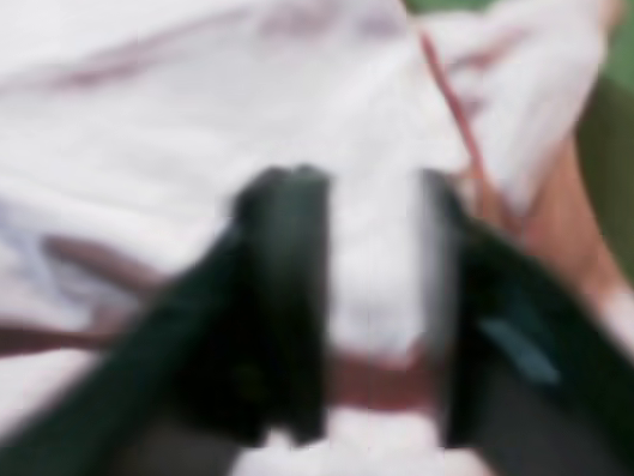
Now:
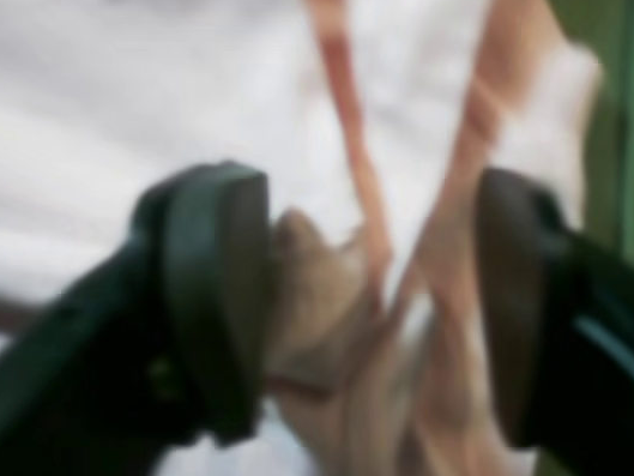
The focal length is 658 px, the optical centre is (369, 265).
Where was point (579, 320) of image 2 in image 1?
on the gripper
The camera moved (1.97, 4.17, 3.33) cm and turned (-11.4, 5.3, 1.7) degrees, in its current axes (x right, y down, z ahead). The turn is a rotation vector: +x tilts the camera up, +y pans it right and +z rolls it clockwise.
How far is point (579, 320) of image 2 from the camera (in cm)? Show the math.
Match in image 1: it moves with the camera, so can't triangulate
Depth ~ 8.0 cm
